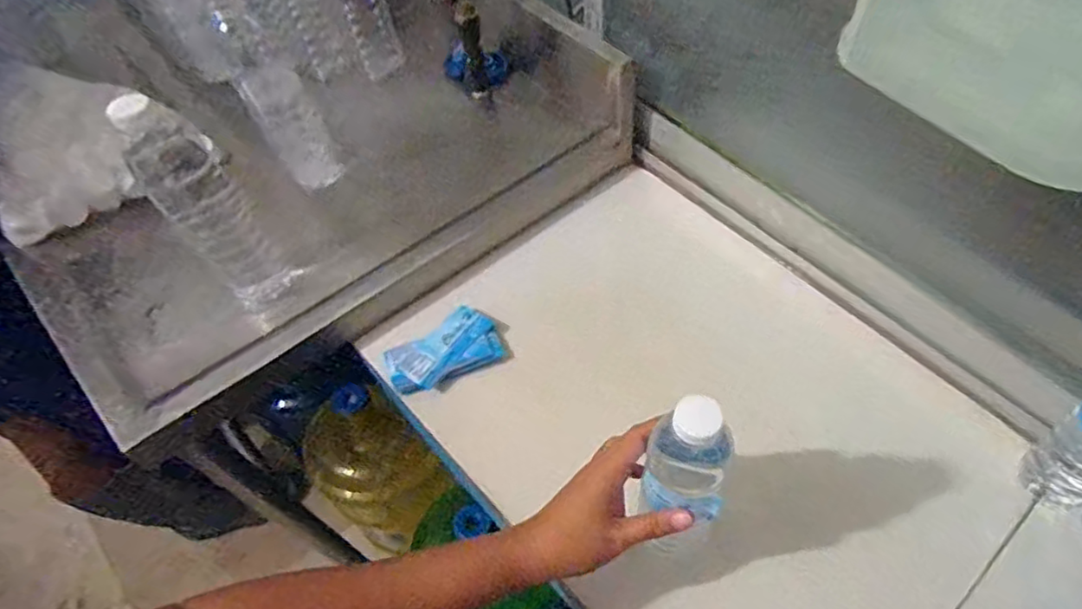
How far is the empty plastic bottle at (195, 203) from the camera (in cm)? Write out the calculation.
Opposite edges: (116, 96), (288, 292)
True size ~ 23.4 cm
Apparent size = sqrt((288 - 116)**2 + (292 - 96)**2) = 261 px
Focal length ~ 630 px
Depth = focal length * true size / apparent size = 630 * 23.4 / 261 = 56.5 cm
